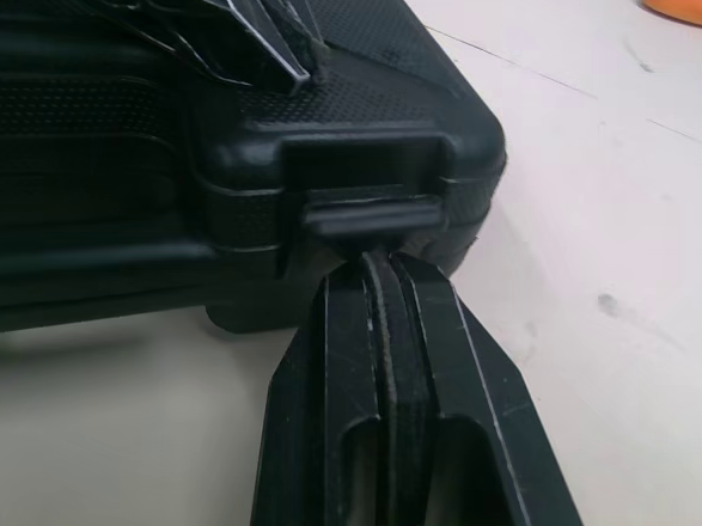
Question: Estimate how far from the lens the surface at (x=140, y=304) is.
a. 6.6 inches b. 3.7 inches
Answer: b

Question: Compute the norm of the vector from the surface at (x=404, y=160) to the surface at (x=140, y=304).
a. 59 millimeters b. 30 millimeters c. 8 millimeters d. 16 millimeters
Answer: a

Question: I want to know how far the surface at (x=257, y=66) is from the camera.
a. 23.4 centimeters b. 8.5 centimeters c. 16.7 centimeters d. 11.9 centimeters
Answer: b

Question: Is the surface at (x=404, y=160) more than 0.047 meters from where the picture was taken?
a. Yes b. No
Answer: a

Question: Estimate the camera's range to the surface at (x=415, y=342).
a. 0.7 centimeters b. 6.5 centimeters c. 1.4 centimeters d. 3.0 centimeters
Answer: b

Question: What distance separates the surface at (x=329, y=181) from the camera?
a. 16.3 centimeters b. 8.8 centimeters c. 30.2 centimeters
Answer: b

